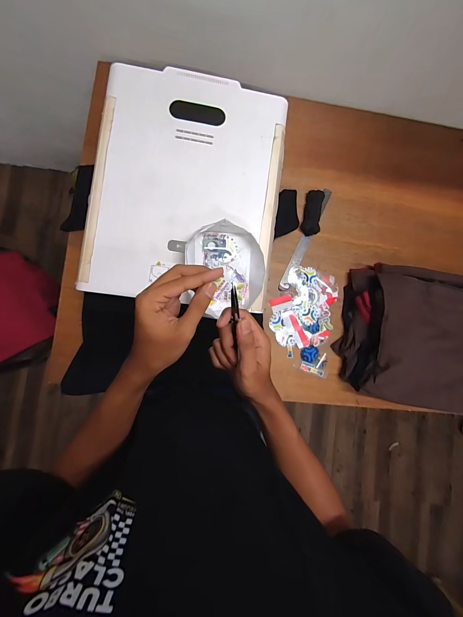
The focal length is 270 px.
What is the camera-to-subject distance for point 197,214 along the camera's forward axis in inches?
22.90

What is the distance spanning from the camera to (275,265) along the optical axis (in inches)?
30.71

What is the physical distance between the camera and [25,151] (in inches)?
56.60

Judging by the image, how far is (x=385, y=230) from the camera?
2.686ft

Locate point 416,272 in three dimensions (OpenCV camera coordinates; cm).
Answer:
(50.3, -10.1, 75.9)

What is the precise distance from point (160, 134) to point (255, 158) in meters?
0.216

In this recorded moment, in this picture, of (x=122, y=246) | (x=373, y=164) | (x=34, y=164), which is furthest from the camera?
(x=34, y=164)

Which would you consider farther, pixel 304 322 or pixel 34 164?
pixel 34 164

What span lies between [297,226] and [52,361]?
0.759 m

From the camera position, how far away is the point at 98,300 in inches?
24.60

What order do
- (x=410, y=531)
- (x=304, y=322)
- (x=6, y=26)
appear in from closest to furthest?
(x=304, y=322)
(x=6, y=26)
(x=410, y=531)

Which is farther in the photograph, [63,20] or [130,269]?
[63,20]

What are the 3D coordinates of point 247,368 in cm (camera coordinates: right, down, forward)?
(1.8, 7.2, 33.9)

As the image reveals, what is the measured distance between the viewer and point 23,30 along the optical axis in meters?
1.215

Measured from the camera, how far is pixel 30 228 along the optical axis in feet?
4.704

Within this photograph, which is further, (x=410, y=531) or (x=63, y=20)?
(x=410, y=531)

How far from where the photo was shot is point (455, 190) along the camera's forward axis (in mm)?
870

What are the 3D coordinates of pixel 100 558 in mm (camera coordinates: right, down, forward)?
(-104, 196, 215)

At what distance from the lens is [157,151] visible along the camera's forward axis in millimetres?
572

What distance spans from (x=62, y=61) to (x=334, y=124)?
5.049ft

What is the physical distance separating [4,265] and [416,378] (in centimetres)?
127.9

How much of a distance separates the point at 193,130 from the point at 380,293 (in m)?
0.596

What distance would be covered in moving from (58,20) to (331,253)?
1.791 m
